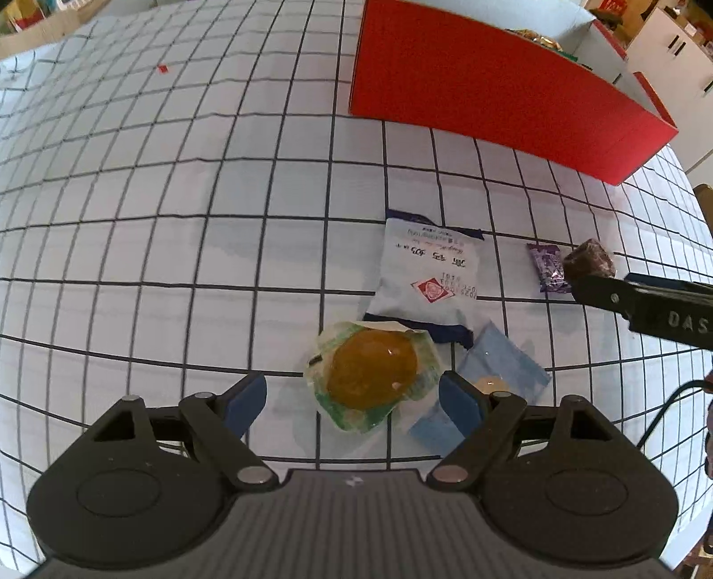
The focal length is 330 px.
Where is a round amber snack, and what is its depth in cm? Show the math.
Position in the image: (374, 366)
Endpoints: (331, 365), (415, 375)
Span in the image = √((415 − 331)² + (375 − 365)²) = 85 px
True span ≈ 4.1 cm
Depth = focal length × true span / span in the image = 330 × 4.1 / 85 = 15.9 cm
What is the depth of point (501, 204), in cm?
22.3
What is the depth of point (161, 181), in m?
0.200
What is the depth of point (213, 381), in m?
0.168
